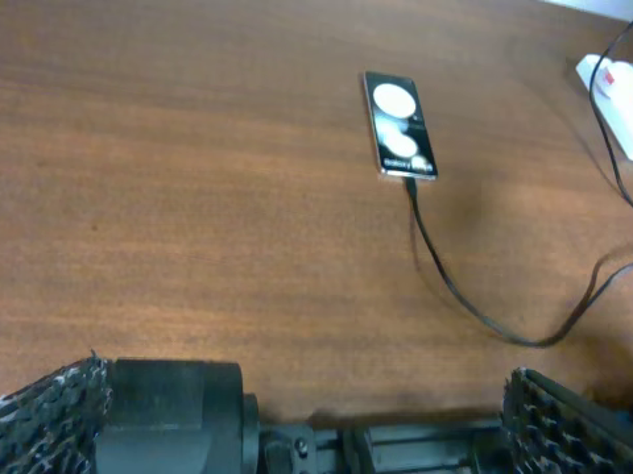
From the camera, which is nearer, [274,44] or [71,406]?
[71,406]

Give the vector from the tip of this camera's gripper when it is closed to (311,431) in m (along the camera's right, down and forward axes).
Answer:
(-0.002, 0.101, 0.201)

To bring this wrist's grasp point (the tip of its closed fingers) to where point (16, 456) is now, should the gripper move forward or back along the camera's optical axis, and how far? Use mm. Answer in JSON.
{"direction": "back", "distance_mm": 28}

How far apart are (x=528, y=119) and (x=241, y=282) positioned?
484mm

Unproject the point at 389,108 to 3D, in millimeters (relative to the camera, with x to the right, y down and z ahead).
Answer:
(89, -157, 524)

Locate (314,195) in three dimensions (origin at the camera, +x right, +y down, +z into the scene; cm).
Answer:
(-0.2, -4.2, 43.5)

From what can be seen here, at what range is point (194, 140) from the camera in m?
0.430

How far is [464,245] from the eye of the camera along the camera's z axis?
455mm

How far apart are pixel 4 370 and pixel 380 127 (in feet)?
1.388

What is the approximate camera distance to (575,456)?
77mm

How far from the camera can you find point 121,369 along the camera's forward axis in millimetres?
171

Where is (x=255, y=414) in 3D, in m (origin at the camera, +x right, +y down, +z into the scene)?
(-0.026, 0.076, 0.183)

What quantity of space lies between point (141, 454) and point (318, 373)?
20.9cm

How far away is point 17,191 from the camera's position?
13.92 inches

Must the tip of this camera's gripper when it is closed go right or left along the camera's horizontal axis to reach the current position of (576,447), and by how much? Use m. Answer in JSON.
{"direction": "right", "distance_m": 0.048}

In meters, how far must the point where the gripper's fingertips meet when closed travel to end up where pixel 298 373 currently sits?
0.258

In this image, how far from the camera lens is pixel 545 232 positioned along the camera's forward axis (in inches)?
19.64

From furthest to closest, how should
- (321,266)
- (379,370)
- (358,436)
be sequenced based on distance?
(321,266) > (379,370) > (358,436)

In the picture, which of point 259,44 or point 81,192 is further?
point 259,44

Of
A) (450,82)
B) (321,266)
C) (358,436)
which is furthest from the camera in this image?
(450,82)

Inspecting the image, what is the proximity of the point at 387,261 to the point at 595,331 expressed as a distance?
0.237m

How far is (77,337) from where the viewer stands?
1.021ft

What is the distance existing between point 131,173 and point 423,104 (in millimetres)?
371

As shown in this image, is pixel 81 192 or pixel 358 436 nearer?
pixel 358 436

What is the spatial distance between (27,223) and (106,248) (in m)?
0.065

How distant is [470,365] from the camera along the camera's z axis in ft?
1.265

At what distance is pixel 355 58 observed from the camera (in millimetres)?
570
